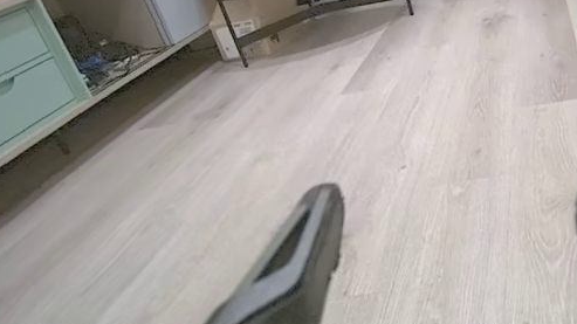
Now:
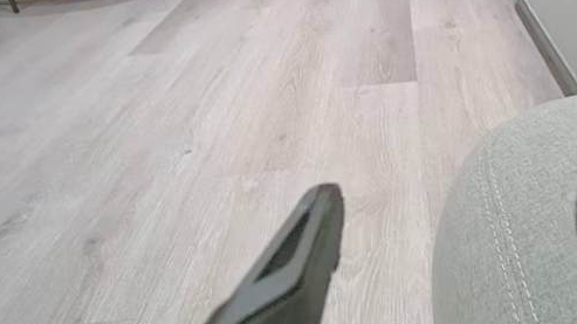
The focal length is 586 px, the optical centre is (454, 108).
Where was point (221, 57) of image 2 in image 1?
[415, 89]
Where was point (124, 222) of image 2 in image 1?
[365, 222]
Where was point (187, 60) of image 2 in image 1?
[388, 93]
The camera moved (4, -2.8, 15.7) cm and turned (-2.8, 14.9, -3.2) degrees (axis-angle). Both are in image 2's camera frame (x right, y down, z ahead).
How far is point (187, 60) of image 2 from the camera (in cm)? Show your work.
In image 1: (388, 93)
Lens distortion: small
Corrected for the turn = (388, 93) rotated by (2.8, -14.9, 3.2) degrees = (227, 54)
Shift in x = 227 - 187 = 40 px
Pixels from centre = 227 - 454 = -227 px
Depth = (focal length * move right - pixels from centre * move ahead) / shift = (586 * 4 - (-227) * 15.7) / 40 = (2344 - (-3563.9)) / 40 = 5907.9 / 40 = 147.7 cm
